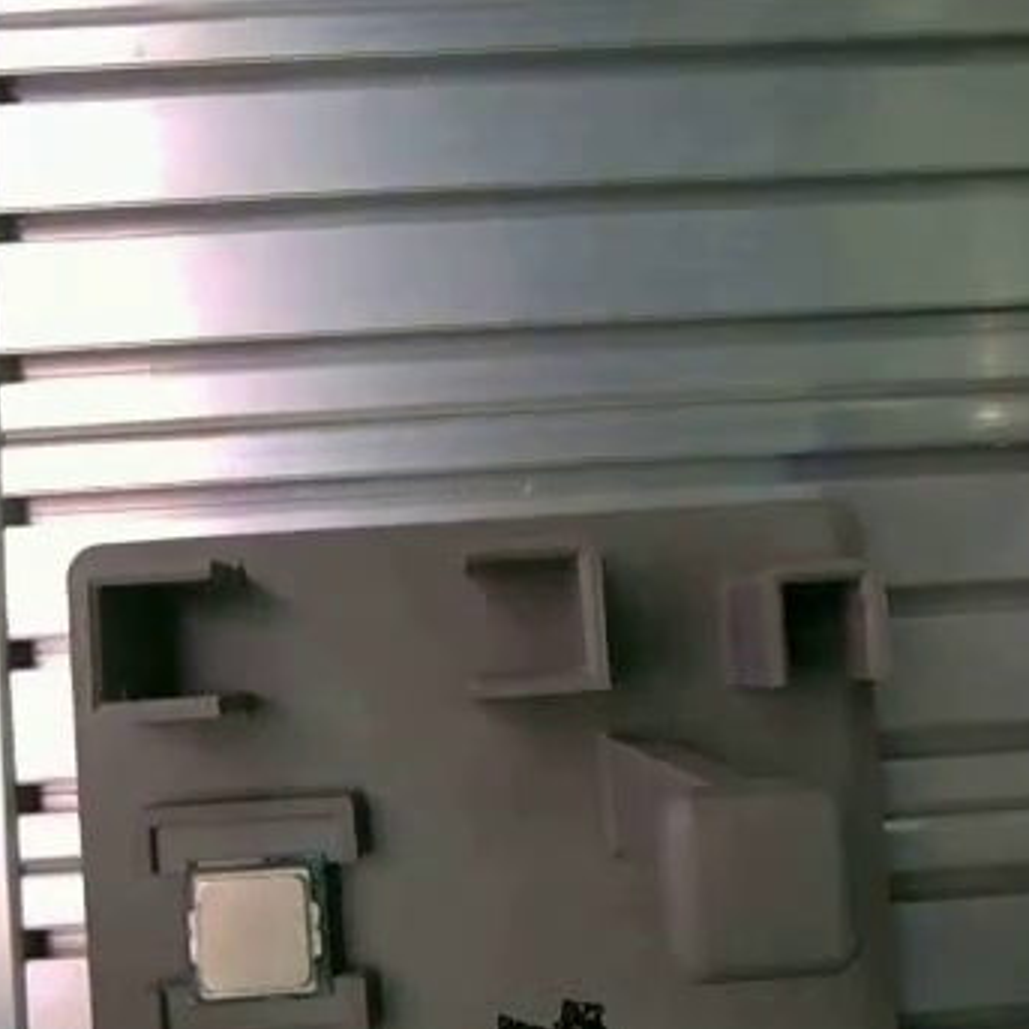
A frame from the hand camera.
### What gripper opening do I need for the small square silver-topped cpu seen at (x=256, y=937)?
About 3.4 cm, judging by the image.

